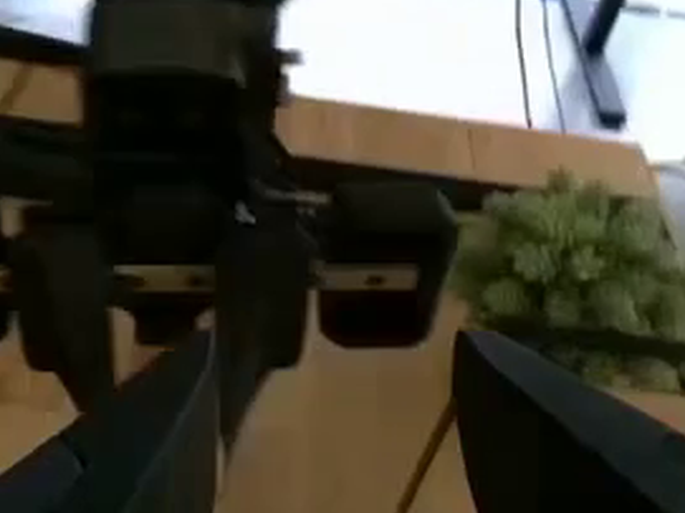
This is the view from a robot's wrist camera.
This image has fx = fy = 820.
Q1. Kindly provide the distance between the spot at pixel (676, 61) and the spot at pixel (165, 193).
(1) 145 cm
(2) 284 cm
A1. 2

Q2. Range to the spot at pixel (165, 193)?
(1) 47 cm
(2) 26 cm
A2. 2

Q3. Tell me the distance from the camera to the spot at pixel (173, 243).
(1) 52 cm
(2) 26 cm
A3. 2

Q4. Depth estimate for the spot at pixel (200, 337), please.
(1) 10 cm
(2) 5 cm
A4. 1

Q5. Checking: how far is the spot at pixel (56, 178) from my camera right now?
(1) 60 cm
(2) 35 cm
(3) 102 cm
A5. 1

